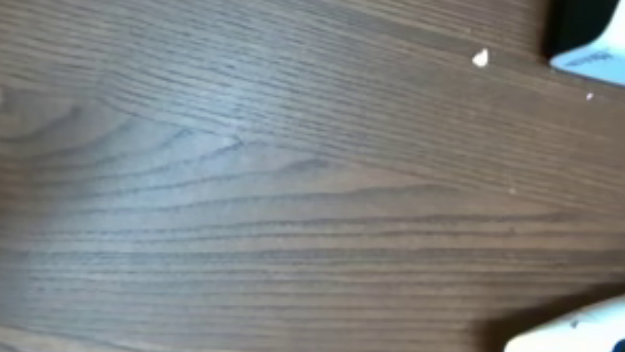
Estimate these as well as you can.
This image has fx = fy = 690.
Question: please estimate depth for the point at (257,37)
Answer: 39 cm.

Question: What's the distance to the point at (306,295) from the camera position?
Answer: 42 cm.

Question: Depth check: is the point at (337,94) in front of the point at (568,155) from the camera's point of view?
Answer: Yes.

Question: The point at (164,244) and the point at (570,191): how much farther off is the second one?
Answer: 11 cm.

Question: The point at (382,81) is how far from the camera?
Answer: 42 cm.

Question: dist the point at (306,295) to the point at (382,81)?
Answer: 14 cm.

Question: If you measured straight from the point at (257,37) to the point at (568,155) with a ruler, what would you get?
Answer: 23 cm.

